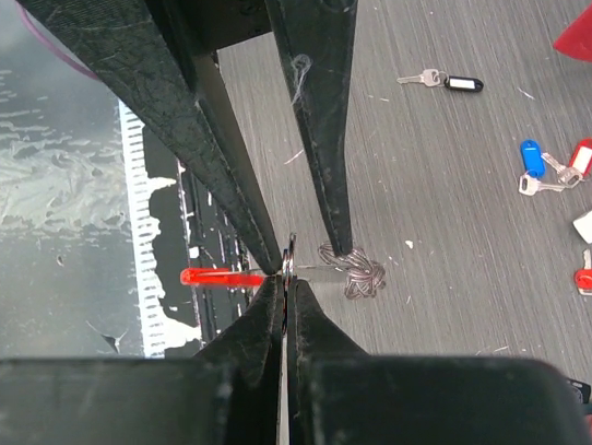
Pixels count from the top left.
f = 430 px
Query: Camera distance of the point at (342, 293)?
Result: 49.7 centimetres.
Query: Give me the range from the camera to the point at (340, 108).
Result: 10.5 centimetres.
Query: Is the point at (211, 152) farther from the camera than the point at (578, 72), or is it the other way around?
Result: The point at (578, 72).
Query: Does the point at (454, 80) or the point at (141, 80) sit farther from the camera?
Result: The point at (454, 80).
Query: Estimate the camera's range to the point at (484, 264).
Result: 49.4 centimetres.
